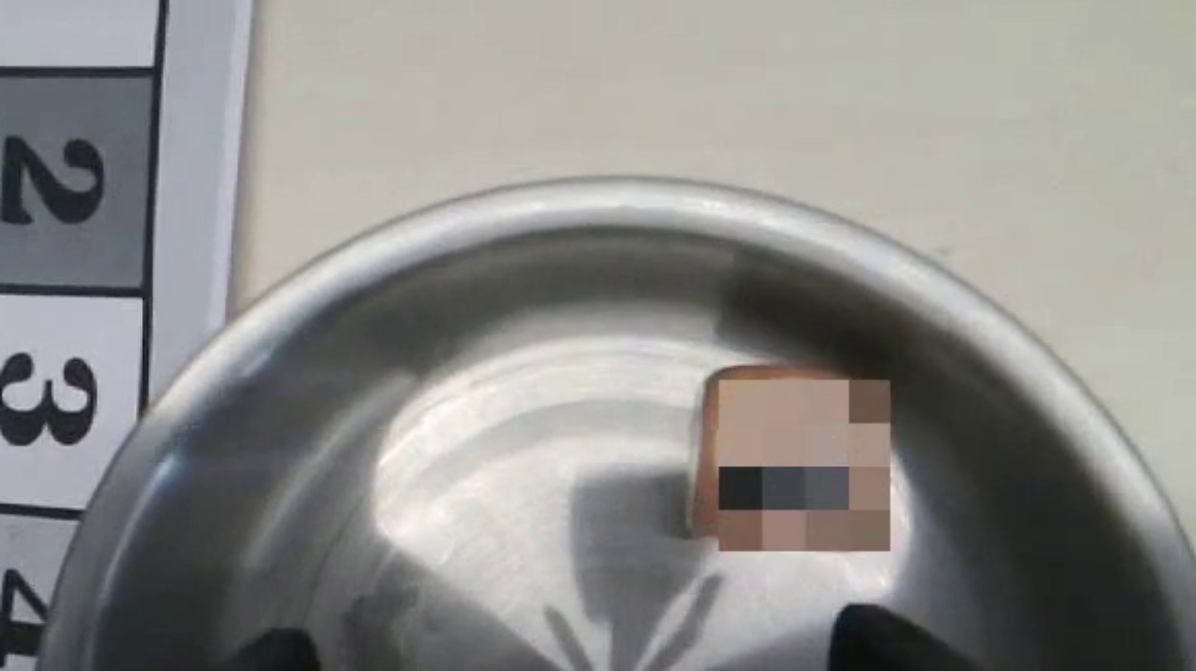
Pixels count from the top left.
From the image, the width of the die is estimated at 3 centimetres.
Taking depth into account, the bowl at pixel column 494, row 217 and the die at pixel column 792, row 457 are 6 centimetres apart.
